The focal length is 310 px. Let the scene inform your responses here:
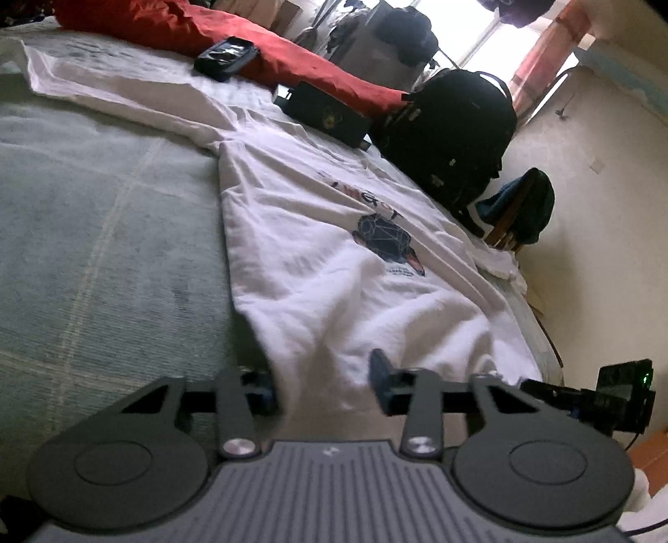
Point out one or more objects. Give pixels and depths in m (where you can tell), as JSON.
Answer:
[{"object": "red cloth", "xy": [188, 29]}, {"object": "pale green blanket", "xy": [104, 230], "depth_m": 0.142}, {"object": "white T-shirt", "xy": [334, 272], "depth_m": 0.211}, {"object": "dark box", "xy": [321, 111], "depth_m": 0.595}, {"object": "black backpack", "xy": [451, 129], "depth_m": 0.758}, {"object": "chair", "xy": [511, 217], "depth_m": 1.309}]

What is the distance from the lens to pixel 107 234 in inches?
5.56

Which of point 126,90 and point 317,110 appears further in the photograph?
point 317,110

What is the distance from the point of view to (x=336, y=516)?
0.133 feet

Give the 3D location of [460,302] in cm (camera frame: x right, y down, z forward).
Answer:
(13.5, 2.2, 30.4)

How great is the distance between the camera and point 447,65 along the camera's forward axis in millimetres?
1830

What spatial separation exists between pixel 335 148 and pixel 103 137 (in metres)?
0.438

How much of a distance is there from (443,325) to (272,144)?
29.3 cm

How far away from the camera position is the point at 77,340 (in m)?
0.099

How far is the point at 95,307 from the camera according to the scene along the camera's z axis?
0.114 metres

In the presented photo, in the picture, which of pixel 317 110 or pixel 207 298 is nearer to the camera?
pixel 207 298

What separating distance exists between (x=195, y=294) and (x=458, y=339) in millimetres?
220

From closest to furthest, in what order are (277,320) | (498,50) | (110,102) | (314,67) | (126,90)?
(277,320)
(110,102)
(126,90)
(314,67)
(498,50)

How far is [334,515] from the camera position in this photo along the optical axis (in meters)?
0.041

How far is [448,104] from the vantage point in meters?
0.736

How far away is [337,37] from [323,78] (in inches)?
45.93

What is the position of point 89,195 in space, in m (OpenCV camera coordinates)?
(-0.153, -0.054, 0.147)

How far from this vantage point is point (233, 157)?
0.850 feet
